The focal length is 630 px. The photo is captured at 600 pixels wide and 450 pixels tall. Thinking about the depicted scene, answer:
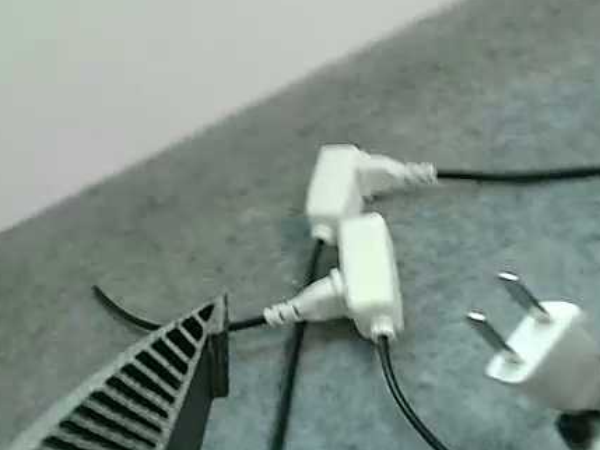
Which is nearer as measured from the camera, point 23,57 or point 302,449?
point 302,449

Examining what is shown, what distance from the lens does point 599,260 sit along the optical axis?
0.263 metres

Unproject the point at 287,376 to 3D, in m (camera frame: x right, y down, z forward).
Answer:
(-0.005, 0.063, 0.265)

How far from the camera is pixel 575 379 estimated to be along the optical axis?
14.8 centimetres

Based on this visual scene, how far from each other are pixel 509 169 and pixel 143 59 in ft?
0.773

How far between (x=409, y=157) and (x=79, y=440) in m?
0.285

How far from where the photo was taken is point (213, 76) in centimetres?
42.4

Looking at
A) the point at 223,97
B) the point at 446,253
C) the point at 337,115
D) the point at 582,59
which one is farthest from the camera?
the point at 223,97

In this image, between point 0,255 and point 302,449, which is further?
point 0,255

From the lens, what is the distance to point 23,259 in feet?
1.293

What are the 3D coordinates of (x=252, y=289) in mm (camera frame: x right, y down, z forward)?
(-24, 32, 313)

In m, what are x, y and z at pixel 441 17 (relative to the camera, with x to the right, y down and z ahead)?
(0.097, -0.143, 0.442)

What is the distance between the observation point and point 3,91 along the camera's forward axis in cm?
38.3

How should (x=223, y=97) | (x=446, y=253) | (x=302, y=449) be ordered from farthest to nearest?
(x=223, y=97) > (x=446, y=253) > (x=302, y=449)

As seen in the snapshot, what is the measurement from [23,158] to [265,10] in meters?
0.188

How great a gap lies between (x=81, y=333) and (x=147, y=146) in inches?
6.09

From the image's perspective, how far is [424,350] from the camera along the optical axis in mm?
258

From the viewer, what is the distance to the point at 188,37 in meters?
0.406

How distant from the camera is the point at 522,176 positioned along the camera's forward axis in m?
0.307

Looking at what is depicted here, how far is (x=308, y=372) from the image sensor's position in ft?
0.878

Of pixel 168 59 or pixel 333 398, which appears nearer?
pixel 333 398

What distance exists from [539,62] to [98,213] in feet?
0.927

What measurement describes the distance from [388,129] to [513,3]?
13.7 centimetres
